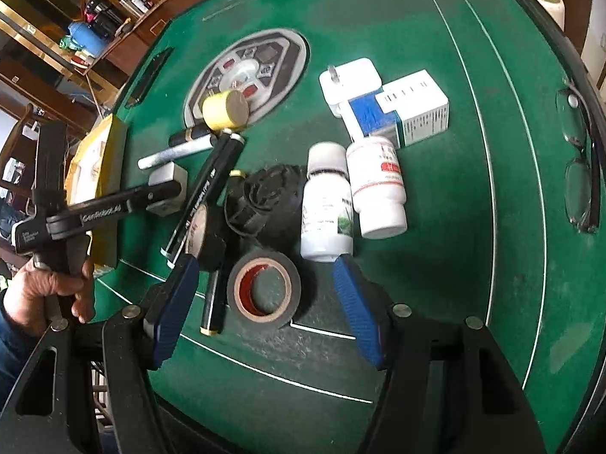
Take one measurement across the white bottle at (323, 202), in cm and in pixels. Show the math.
True size ≈ 3.2 cm
Edges: (302, 202), (352, 202)
Apparent size = 352 - 302 = 50 px
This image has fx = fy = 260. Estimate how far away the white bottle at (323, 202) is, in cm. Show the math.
Depth = focal length · true size / apparent size = 260 · 3.2 / 50 = 16.6 cm
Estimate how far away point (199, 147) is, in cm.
28.8
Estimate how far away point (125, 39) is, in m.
1.280
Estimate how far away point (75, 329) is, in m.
0.063
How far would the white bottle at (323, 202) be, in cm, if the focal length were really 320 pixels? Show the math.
Depth = focal length · true size / apparent size = 320 · 3.2 / 50 = 20.5 cm
